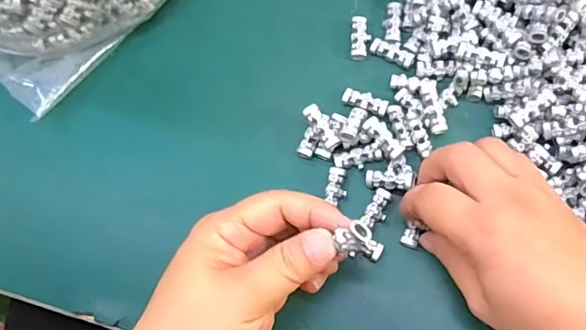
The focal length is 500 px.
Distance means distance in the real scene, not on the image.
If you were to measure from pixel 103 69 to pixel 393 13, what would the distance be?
19.9 cm

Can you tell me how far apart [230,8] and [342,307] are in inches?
8.81

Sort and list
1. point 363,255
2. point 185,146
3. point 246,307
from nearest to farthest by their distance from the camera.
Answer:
point 246,307, point 363,255, point 185,146

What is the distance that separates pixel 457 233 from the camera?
0.231 m

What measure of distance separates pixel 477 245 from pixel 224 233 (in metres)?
0.119

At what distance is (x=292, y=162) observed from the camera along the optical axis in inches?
12.56

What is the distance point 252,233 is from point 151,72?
0.534ft

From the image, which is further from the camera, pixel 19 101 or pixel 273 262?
pixel 19 101

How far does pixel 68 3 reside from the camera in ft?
1.081

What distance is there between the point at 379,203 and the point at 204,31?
7.01 inches

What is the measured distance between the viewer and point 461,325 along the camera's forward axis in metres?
0.272

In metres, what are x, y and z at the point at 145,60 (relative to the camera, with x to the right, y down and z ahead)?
(-0.099, -0.071, 0.359)

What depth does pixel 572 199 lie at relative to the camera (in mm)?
277

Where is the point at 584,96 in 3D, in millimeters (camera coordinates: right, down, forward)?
(174, -41, 281)

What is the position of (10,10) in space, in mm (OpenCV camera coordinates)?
(-168, -93, 328)

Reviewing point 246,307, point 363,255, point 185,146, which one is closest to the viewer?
point 246,307

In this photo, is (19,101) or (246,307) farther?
(19,101)

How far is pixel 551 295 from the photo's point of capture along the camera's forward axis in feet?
0.688

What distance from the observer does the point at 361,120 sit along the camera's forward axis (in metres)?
0.308

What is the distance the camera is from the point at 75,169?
33.5cm

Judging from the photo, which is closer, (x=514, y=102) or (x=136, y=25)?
(x=514, y=102)

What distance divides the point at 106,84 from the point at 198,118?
6.7 cm

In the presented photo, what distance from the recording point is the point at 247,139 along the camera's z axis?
33.1 centimetres
